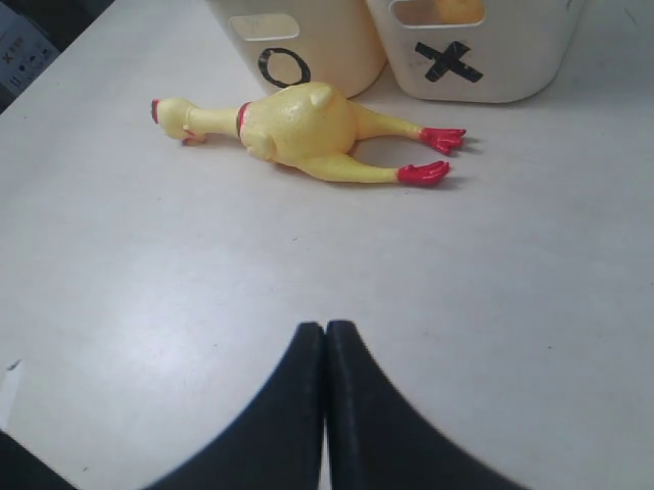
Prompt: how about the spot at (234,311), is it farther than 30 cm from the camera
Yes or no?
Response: Yes.

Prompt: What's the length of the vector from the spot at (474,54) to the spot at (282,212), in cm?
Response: Estimated: 22.3 cm.

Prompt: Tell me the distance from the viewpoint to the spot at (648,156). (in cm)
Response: 38.7 cm, roughly.

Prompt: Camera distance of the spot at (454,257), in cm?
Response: Roughly 39.5 cm.

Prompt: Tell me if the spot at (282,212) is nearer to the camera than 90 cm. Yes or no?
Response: Yes.

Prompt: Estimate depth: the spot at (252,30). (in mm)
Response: Its depth is about 509 mm.

